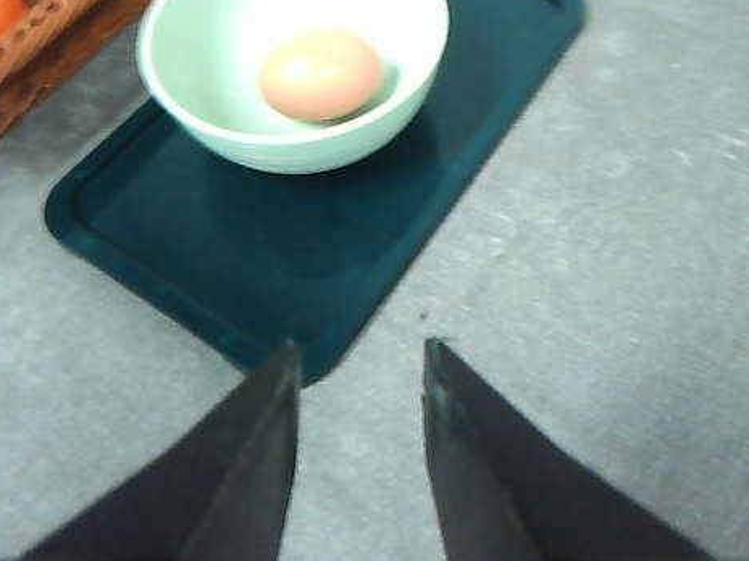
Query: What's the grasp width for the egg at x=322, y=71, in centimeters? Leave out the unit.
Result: 5.6
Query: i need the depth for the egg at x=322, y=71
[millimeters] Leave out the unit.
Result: 324
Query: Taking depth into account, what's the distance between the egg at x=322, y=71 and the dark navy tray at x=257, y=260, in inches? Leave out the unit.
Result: 3.5
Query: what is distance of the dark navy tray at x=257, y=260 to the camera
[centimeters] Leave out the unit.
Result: 32.3
